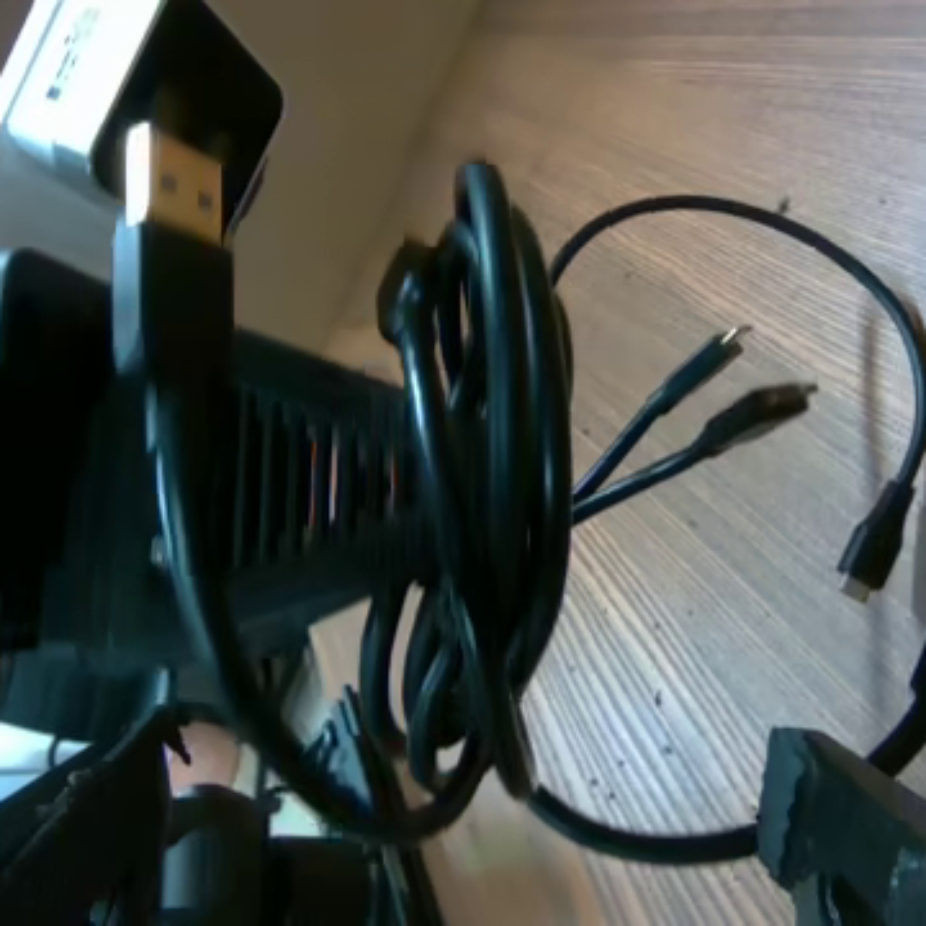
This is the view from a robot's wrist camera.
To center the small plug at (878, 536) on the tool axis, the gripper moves 142 millimetres to the right and 77 millimetres down.
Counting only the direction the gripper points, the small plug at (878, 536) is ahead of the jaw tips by 189 millimetres.
